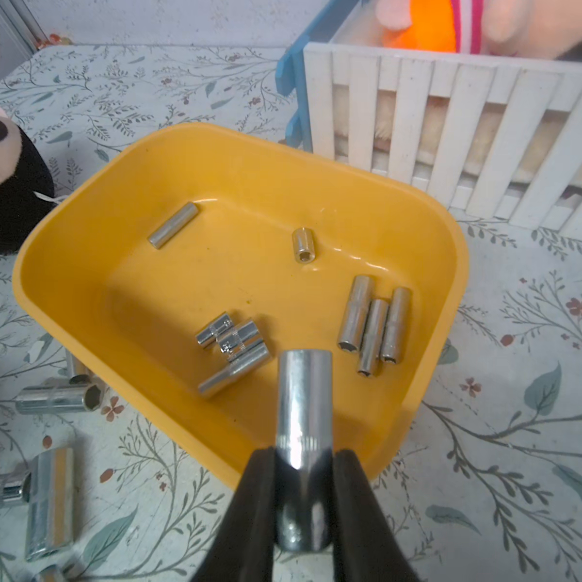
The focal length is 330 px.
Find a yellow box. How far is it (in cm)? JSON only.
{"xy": [123, 299], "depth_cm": 25.1}
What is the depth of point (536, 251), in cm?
23.0
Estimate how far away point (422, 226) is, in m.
0.189
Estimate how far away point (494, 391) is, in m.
0.187
